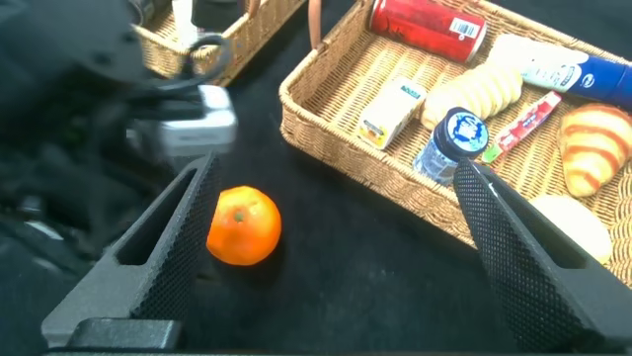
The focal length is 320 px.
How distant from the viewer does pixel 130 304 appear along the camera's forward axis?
0.07 meters

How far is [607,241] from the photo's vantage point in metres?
0.30

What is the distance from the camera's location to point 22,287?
0.29m

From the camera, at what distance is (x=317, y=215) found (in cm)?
35.0

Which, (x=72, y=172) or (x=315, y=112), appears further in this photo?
(x=315, y=112)

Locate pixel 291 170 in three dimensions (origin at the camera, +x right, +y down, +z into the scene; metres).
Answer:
(-0.026, -0.012, 0.373)

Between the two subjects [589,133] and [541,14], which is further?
[541,14]

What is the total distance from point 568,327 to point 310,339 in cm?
25.9

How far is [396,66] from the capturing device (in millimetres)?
449

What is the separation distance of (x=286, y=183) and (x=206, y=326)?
164mm

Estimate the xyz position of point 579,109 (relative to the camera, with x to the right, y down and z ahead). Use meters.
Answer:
(0.330, -0.089, 0.394)

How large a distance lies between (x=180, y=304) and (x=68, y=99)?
108 mm

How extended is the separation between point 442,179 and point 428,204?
0.04 m

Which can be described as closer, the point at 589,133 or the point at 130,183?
the point at 130,183

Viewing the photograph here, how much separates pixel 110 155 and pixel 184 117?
48mm

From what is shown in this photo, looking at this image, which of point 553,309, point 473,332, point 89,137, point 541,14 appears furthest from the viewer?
point 541,14

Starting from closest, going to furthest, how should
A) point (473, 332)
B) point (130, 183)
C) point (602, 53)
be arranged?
point (130, 183) → point (473, 332) → point (602, 53)

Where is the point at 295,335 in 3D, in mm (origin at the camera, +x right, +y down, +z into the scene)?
(-17, 143, 296)

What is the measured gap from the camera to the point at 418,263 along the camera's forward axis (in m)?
0.33

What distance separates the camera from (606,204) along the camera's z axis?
1.245 feet

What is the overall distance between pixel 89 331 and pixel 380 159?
10.83 inches

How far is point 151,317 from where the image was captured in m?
0.07

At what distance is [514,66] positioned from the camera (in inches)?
16.07
